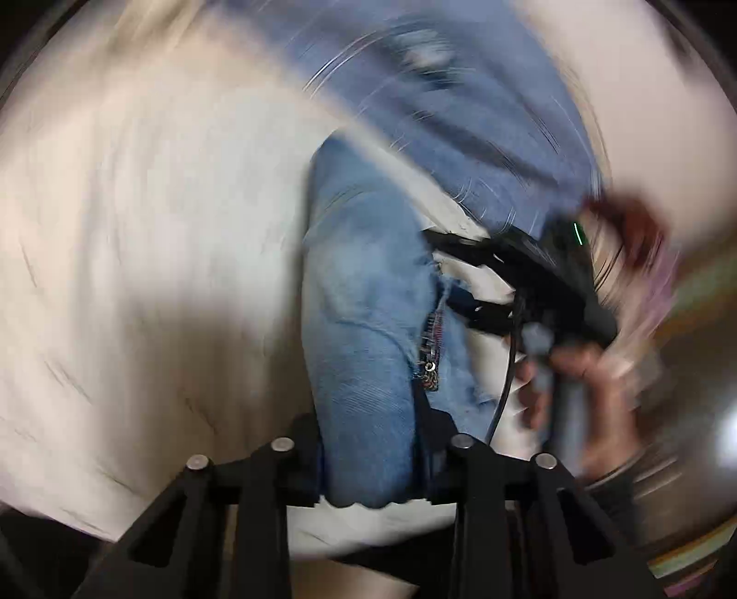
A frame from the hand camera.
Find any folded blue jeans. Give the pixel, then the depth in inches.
x=363, y=322, 4.3 inches
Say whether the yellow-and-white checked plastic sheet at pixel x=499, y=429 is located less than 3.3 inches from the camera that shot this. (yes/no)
I'd need a view that shows the yellow-and-white checked plastic sheet, and this one doesn't.
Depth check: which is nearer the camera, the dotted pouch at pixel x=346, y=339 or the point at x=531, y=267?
No dotted pouch in view, so I can't say.
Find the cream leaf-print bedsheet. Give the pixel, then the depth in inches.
x=137, y=230, 4.1 inches
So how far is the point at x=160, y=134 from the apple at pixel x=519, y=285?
I can't find the apple in this picture.
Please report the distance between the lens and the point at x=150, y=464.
The depth is 3.3 inches.
